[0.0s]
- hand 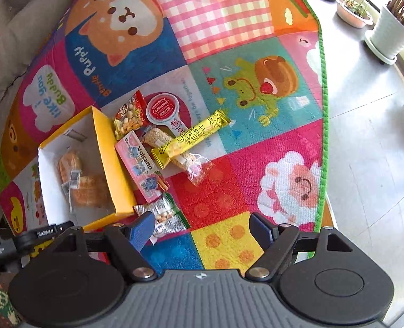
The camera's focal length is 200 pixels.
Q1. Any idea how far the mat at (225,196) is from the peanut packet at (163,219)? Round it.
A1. Around 10 centimeters

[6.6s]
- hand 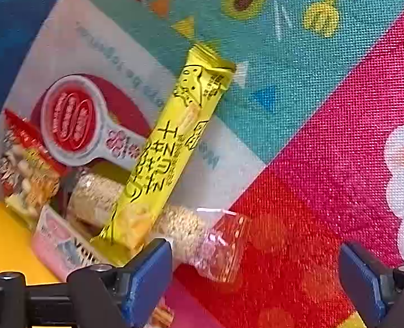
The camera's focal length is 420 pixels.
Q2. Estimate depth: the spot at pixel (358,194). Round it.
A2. Around 21 centimeters

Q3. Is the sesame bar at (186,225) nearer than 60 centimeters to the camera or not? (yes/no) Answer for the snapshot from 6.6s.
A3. Yes

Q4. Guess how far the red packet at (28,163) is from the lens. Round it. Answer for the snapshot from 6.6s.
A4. Around 30 centimeters

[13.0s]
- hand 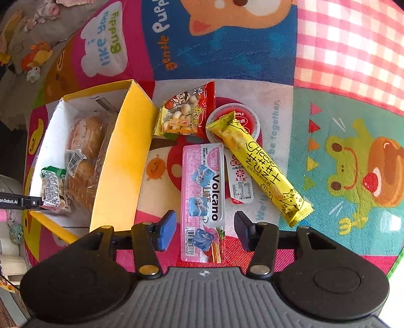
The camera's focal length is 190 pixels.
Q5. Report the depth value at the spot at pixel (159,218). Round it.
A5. Around 22 centimeters

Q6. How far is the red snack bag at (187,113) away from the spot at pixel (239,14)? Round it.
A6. Around 14 centimeters

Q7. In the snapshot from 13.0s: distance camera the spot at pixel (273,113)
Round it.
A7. Around 21 centimeters

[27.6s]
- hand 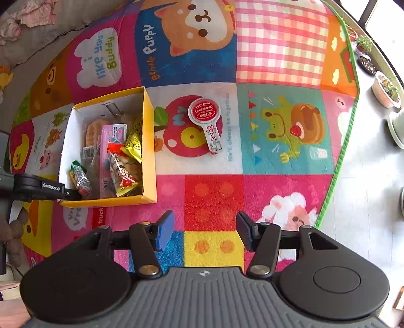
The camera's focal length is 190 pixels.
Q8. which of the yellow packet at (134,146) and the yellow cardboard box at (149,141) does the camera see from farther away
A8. The yellow cardboard box

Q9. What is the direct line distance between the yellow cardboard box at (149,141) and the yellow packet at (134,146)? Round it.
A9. Around 4 centimeters

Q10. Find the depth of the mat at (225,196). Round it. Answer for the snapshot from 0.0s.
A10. Around 30 centimeters

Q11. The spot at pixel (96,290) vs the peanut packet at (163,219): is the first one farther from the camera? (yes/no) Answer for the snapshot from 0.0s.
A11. No

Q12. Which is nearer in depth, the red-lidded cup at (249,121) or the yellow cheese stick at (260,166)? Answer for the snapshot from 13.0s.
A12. The yellow cheese stick

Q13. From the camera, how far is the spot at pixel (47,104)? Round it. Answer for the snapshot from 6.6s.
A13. Around 29 centimeters

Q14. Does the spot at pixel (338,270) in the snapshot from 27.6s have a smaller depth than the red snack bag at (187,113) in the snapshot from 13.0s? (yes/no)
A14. Yes

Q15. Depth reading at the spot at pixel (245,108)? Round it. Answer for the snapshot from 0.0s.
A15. Around 33 centimeters

